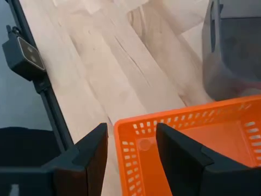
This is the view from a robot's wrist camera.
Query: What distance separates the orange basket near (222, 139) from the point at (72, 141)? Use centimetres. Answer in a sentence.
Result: In the real scene, the orange basket near (222, 139) and the point at (72, 141) are separated by 18.4cm, point to point.
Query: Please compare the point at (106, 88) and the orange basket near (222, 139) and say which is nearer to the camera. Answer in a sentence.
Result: When the point at (106, 88) and the orange basket near (222, 139) are compared by distance to the camera, the closer is the orange basket near (222, 139).
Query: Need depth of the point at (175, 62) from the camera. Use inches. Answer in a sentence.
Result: In this image, the depth of the point at (175, 62) is roughly 9.7in.
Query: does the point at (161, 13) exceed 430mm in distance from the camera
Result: No.
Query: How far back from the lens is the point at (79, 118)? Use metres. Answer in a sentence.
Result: Measured from the camera, the point at (79, 118) is 0.239m away.
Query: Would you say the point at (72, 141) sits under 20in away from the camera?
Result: Yes.
